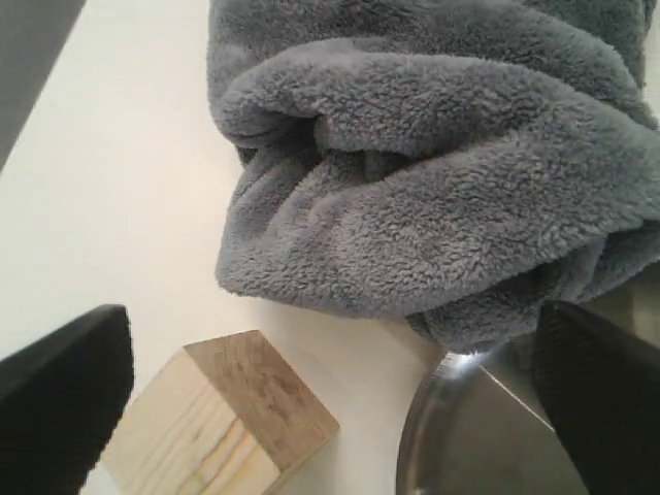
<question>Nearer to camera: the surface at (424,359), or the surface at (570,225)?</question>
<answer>surface at (570,225)</answer>
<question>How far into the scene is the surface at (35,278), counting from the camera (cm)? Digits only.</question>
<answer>40.2</answer>
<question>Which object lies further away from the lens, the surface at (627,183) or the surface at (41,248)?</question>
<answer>surface at (41,248)</answer>
